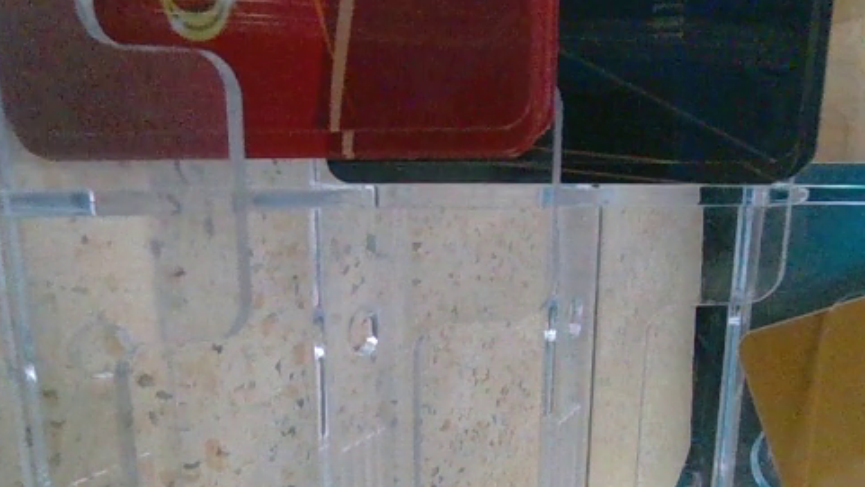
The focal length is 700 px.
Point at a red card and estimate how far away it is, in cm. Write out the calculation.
Pixel: (376, 35)
Endpoints: (108, 35), (554, 35)
Size in pixels = 554 - 108 = 446 px
True size ≈ 4.3 cm
Distance = focal length * true size / size in pixels = 700 * 4.3 / 446 = 6.7 cm
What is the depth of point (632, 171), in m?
0.079
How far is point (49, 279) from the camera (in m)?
0.082
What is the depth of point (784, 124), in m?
0.076
